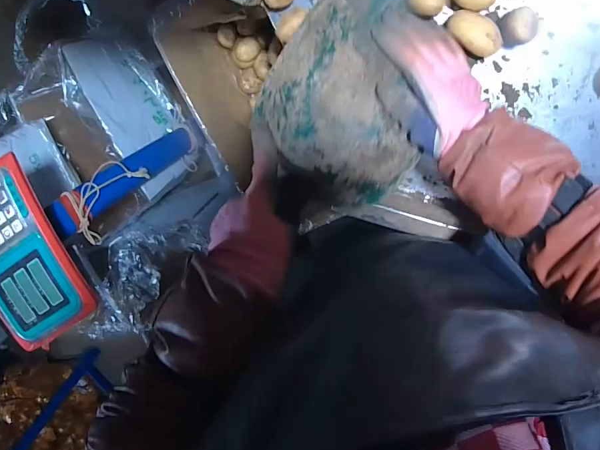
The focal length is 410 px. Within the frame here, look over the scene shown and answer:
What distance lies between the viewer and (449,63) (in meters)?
0.35

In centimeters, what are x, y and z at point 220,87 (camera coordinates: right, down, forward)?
(-15.4, -24.7, 72.3)

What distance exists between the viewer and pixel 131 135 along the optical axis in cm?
84.9

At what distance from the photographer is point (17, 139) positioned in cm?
73.1

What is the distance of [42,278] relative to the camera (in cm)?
49.3

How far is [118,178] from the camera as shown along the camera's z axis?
2.255 feet

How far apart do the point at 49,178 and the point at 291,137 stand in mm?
730

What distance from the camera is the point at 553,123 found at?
416 mm

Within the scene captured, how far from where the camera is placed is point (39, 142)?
0.77 m

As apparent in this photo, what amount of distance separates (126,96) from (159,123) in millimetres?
117

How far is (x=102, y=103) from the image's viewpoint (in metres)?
0.80

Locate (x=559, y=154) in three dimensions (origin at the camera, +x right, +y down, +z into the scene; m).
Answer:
(0.228, -0.057, 0.308)

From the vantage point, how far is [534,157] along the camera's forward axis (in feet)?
1.03

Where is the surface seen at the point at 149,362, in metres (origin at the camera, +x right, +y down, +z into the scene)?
(-0.147, 0.134, 0.361)
